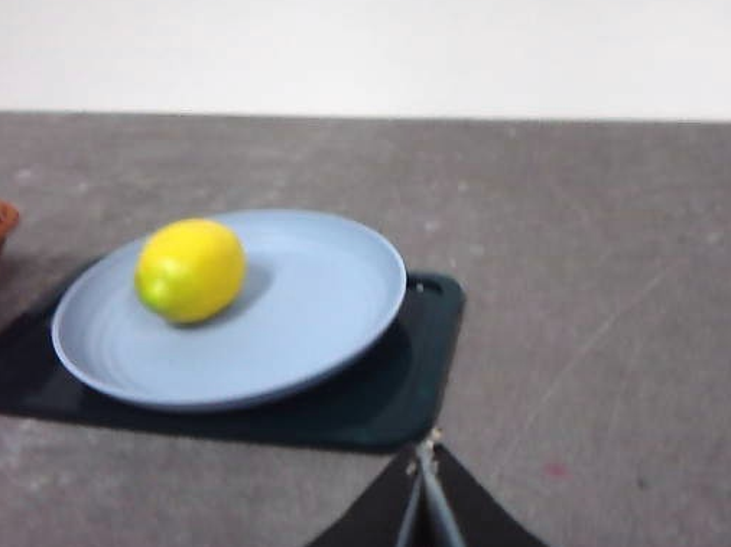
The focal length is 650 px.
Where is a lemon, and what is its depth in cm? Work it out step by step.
Position in the image: (191, 264)
Endpoints: (161, 314), (221, 224)
Size in the image = √((221 - 161)² + (314 - 224)²) = 108 px
True size ≈ 6.7 cm
Depth = focal length × true size / size in the image = 650 × 6.7 / 108 = 40.3 cm
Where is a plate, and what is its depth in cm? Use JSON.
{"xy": [322, 289], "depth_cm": 41.9}
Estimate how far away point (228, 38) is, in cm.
72.9
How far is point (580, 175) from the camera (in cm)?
58.9
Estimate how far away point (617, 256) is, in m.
0.465
